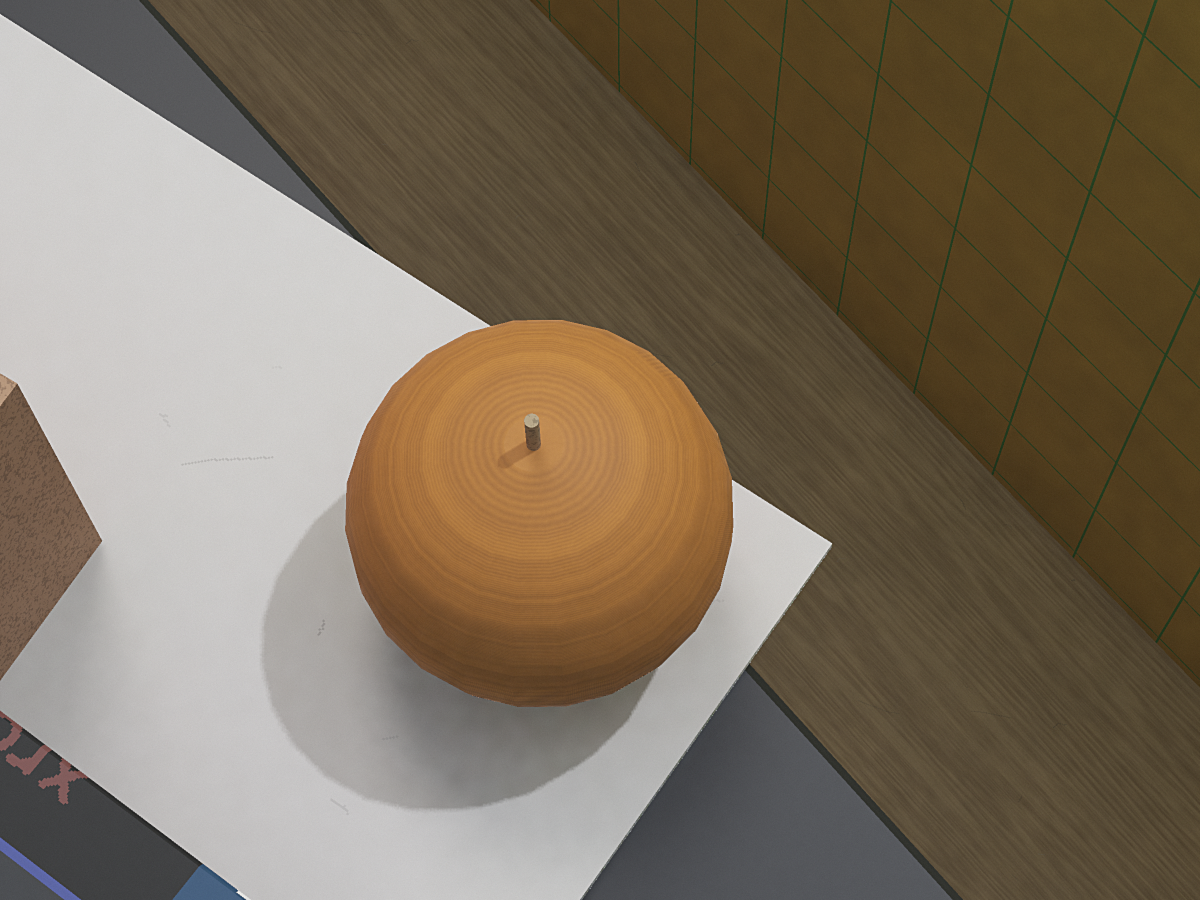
Give me the depth of the spot at pixel [357, 710]. I need it in inches.
=> 19.1 inches
Determine whether the spot at pixel [520, 343] or the spot at pixel [939, 273] is closer to the camera.
=> The spot at pixel [520, 343]
Could you estimate how far the spot at pixel [121, 318] is from the camera in inches?
=> 20.4 inches
